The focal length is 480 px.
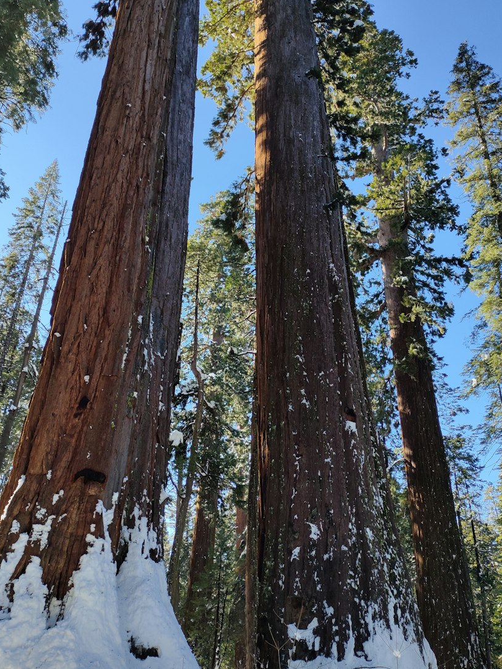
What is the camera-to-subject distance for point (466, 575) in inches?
267

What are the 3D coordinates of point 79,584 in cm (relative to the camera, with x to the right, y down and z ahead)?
(-77, 113, 218)

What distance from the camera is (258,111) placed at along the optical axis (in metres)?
5.55

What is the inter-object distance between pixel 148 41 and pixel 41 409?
3005mm

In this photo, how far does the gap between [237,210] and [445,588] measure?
6407 millimetres

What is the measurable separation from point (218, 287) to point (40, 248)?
11918 mm

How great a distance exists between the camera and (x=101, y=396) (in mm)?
2619

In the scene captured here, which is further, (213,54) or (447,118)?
(447,118)

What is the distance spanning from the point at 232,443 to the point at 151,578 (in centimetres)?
1414

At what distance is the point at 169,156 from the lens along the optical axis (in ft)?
12.5

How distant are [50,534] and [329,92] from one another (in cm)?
878

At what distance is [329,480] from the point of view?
339 cm

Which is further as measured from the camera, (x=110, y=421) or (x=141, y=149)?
(x=141, y=149)

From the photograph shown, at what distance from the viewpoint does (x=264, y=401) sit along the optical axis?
4013 millimetres

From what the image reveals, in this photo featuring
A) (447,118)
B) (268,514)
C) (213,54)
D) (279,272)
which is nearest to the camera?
(268,514)

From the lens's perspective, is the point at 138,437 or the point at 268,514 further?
the point at 268,514

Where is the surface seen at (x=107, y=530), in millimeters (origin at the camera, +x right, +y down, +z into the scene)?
(-728, 991, 2437)

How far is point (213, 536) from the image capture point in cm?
1495

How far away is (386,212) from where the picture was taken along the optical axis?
27.6 ft

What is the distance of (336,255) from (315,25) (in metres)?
5.26

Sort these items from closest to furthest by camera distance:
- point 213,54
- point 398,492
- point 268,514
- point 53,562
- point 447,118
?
point 53,562, point 268,514, point 213,54, point 398,492, point 447,118

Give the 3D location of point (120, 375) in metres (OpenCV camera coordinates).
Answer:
(-0.75, 0.23, 2.74)

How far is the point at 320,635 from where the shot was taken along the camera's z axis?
293cm
